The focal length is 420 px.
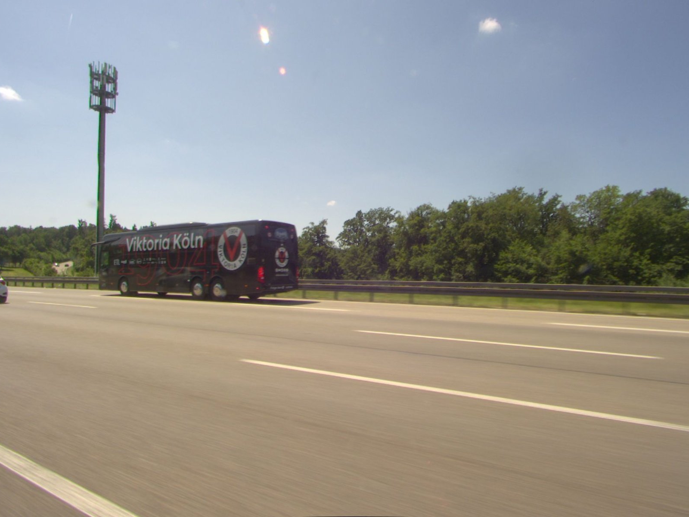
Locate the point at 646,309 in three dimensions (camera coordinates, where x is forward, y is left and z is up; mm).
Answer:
(16289, -11811, -1903)

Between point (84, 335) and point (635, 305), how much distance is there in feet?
61.7

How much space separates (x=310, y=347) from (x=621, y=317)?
1068cm

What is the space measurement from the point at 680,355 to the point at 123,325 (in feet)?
42.1

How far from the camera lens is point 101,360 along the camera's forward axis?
7197 millimetres

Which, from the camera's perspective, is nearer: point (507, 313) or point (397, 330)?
point (397, 330)

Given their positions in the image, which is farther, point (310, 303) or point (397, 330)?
point (310, 303)

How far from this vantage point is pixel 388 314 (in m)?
13.9

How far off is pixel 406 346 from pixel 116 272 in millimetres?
20641

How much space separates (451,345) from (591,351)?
2512 mm

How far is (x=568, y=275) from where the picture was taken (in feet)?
231

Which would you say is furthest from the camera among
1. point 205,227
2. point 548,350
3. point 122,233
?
point 122,233

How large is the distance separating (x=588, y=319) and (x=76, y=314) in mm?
16609

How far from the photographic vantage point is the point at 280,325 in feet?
37.5

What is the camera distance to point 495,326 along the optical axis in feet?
36.1

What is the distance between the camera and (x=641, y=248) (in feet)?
232

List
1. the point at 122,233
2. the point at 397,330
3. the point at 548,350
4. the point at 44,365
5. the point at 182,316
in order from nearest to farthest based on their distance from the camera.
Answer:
1. the point at 44,365
2. the point at 548,350
3. the point at 397,330
4. the point at 182,316
5. the point at 122,233

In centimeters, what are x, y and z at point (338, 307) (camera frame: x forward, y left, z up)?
(1652, 24, -184)

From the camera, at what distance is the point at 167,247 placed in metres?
21.4

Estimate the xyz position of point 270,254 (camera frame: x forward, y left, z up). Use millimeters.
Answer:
(17626, 3081, 150)

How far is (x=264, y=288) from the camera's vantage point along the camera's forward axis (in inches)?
690

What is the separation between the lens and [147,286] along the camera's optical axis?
22.0m
